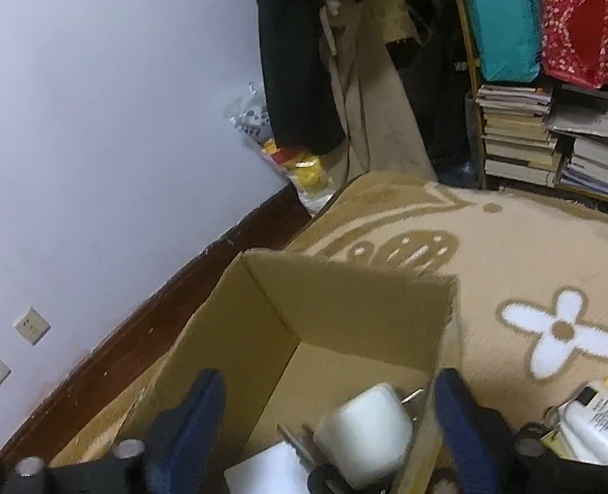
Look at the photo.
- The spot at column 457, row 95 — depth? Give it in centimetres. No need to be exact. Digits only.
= 92
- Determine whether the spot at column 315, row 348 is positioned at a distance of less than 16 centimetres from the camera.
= No.
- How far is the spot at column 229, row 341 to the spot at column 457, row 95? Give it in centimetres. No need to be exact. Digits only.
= 97
